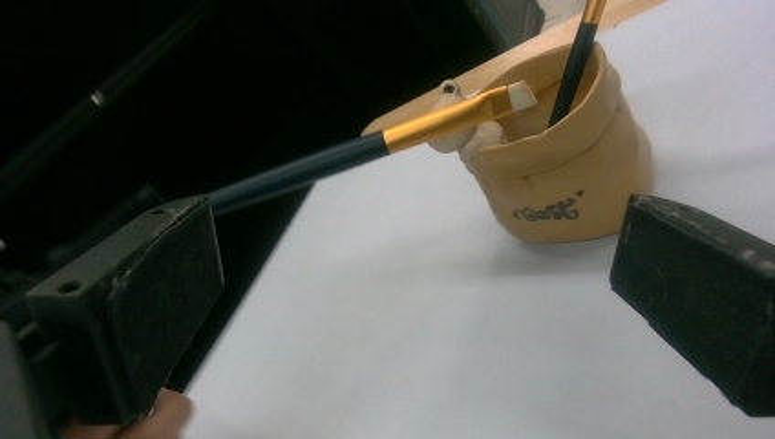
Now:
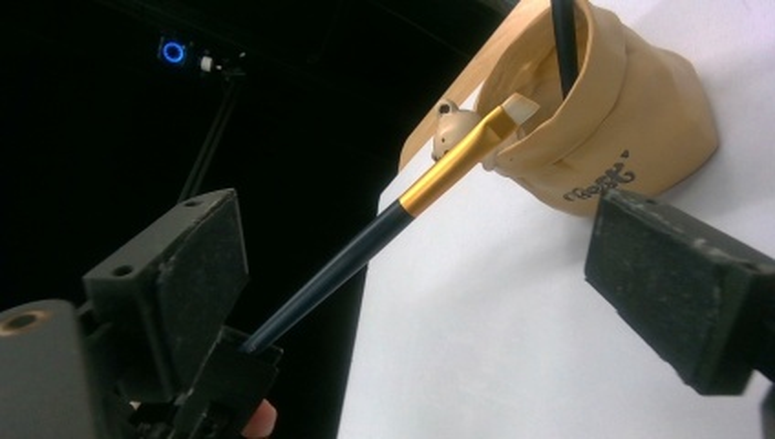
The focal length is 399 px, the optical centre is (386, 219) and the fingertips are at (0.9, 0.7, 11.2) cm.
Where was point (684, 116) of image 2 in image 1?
[633, 182]
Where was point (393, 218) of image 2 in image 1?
[370, 146]
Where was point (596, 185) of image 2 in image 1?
[545, 211]
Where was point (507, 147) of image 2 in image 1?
[488, 146]
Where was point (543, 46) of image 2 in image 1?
[548, 77]
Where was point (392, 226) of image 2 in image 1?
[364, 153]
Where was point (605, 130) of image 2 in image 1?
[574, 165]
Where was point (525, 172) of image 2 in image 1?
[492, 176]
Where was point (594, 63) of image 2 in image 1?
[591, 104]
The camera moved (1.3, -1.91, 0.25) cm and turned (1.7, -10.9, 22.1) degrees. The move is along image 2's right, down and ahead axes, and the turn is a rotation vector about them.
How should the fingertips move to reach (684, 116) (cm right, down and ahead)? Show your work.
Same point in image 1: (633, 182)
Lens distortion: small
With the camera's turn undone = (633, 182) rotated by (-1.7, 10.9, -22.1) degrees = (713, 71)
Disparity in y = 71 - 116 = -45 px
Pixels from centre = 71 - 219 = -148 px
Depth = (focal length · move down - pixels from centre · move ahead) / disparity = (399 · (-1.91) - (-148) · 0.25) / (-45) = (-762.09 - (-37)) / (-45) = -725.09 / (-45) = 16.1 cm
Right of the camera ≈ 12.2 cm
Down from the camera ≈ -4.2 cm
Offset = (right, down, depth) - fingertips = (12.2, -4.2, 16.1) - (0.9, 0.7, 11.2) = (11.3, -4.9, 4.9) cm
Between the fingers? no
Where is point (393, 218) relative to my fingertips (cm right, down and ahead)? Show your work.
Same point in image 1: (370, 146)
Lens distortion: small
With the camera's turn undone = (370, 146) rotated by (-1.7, 10.9, -22.1) degrees = (420, 155)
Disparity in y = 155 - 218 = -63 px
Pixels from centre = 155 - 219 = -64 px
Depth = (focal length · move down - pixels from centre · move ahead) / disparity = (399 · (-1.91) - (-64) · 0.25) / (-63) = (-762.09 - (-16)) / (-63) = -746.09 / (-63) = 11.8 cm
Right of the camera = (x - centre x) · depth / focal length = (393 - 386) · 11.8 / 399 = 0.2 cm
Down from the camera = (y - centre y) · depth / focal length = (218 - 219) · 11.8 / 399 = 0.0 cm
Offset = (right, down, depth) - fingertips = (0.2, 0.0, 11.8) - (0.9, 0.7, 11.2) = (-0.7, -0.7, 0.6) cm
Between the fingers? maybe
